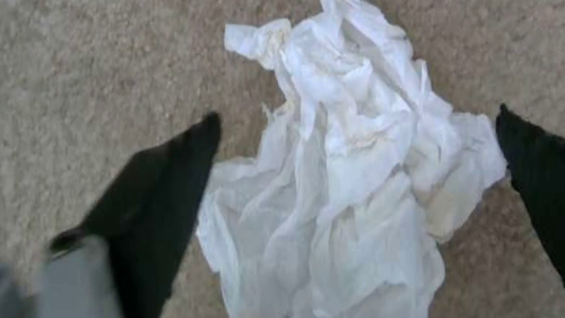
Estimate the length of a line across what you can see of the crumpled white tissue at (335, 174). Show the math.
Physical size ~ 9.7 cm
Edge pixels: (231, 159), (482, 195)
Apparent size = sqrt((482 - 231)**2 + (195 - 159)**2) = 254 px
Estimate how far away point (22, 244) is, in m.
0.173
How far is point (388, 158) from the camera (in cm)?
11.9
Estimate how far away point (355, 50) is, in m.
0.135
